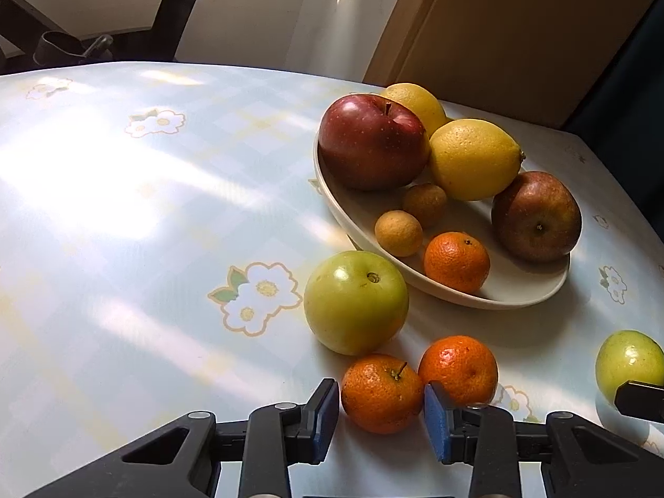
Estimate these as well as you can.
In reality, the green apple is 0.05 metres wide.
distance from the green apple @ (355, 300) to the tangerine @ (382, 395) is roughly 0.04 metres
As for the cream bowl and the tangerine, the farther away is the cream bowl.
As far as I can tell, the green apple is 0.16 metres from the camera.
